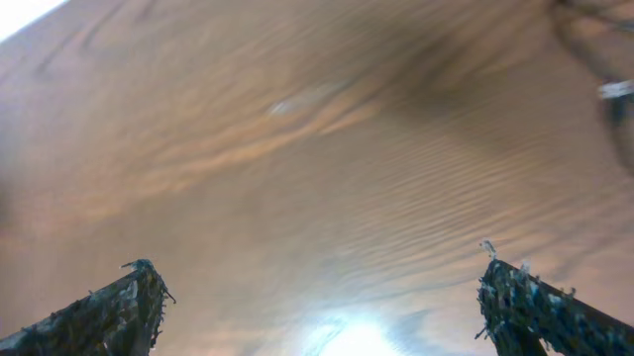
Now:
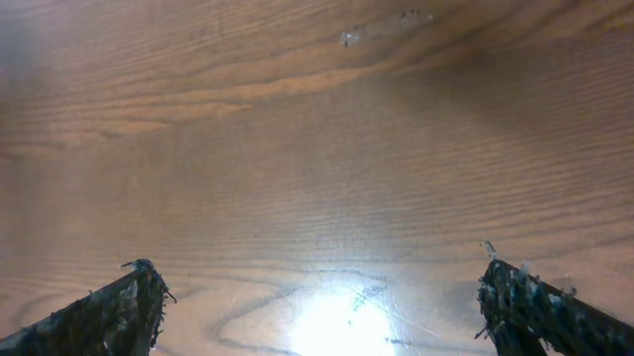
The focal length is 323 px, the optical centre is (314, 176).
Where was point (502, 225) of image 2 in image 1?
[430, 255]
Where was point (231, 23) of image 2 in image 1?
[179, 107]
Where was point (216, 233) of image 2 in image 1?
[184, 300]
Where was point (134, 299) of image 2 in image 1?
on the gripper
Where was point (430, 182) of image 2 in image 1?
[364, 225]
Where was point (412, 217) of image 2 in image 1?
[354, 259]
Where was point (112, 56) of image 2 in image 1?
[78, 148]
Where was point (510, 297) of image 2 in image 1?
on the gripper
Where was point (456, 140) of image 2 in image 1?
[379, 185]
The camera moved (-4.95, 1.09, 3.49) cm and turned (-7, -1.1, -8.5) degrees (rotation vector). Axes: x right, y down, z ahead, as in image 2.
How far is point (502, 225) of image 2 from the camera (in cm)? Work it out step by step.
In image 1: (430, 255)
Lens distortion: small
Without the rotation = (430, 255) rotated by (7, 1.1, 8.5) degrees = (424, 231)
Shift in x = 424 - 502 = -78 px
Pixels from centre = 424 - 314 = 110 px
Depth = (focal length * move right - pixels from centre * move ahead) / shift = (323 * (-4.95) - 110 * 3.49) / (-78) = (-1598.85 - 383.9) / (-78) = -1982.75 / (-78) = 25.4 cm
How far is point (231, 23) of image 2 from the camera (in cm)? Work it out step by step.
In image 1: (179, 107)
Lens distortion: small
Without the rotation = (179, 107) rotated by (7, 1.1, 8.5) degrees = (196, 46)
Shift in x = 196 - 231 = -35 px
Pixels from centre = 196 - 314 = -118 px
Depth = (focal length * move right - pixels from centre * move ahead) / shift = (323 * (-4.95) - (-118) * 3.49) / (-35) = (-1598.85 - (-411.82)) / (-35) = -1187.03 / (-35) = 33.9 cm
